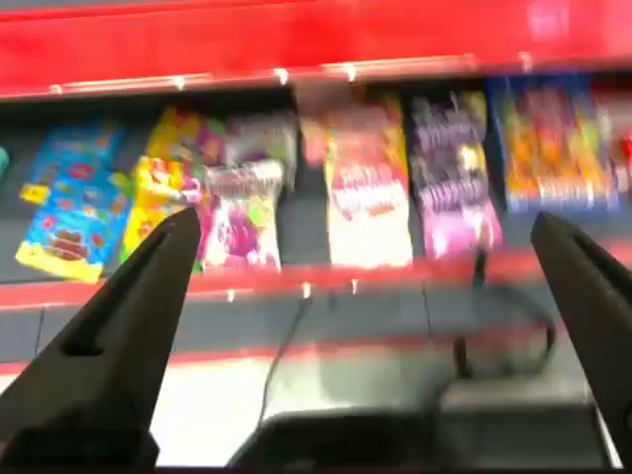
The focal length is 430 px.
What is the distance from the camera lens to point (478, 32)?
222 millimetres

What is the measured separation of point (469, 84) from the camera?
65.9cm

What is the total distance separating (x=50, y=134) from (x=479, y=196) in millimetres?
609

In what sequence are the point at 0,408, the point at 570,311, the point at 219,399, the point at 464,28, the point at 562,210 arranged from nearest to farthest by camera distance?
the point at 0,408 → the point at 570,311 → the point at 464,28 → the point at 562,210 → the point at 219,399

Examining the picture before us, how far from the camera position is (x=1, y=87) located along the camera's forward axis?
237 mm

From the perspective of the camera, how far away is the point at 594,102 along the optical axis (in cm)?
65.7

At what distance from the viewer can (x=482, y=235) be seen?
0.578 metres

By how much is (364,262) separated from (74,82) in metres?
0.416

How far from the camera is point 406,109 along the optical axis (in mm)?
657

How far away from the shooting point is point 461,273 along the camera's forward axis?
0.601 meters

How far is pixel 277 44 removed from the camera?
0.224 m

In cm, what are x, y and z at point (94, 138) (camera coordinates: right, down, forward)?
(-31.1, -13.7, 62.9)

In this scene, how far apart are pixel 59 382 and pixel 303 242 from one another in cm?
52.4

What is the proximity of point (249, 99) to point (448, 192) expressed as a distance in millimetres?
331

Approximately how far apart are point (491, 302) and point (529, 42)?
0.784 meters

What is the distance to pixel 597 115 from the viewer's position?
0.642m

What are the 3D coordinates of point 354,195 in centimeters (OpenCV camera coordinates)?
(5.3, -5.5, 58.8)

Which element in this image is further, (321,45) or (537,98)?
(537,98)

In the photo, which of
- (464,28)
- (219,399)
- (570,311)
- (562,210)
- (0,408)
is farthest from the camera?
(219,399)

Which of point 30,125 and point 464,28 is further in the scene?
point 30,125

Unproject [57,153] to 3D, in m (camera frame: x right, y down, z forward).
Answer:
(-0.352, -0.114, 0.612)

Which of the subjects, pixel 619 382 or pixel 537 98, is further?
pixel 537 98

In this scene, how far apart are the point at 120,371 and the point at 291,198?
54.5 cm
